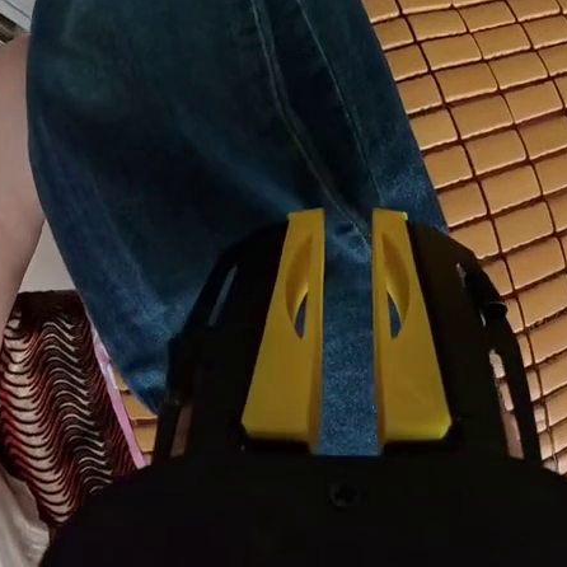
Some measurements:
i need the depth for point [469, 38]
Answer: 6.8 inches
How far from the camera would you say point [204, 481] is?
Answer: 2.2 inches
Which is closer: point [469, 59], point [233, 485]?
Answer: point [233, 485]
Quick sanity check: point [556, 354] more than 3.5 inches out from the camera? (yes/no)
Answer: yes
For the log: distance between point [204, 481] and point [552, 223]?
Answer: 8.5 inches
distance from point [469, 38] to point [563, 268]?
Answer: 6.3 inches
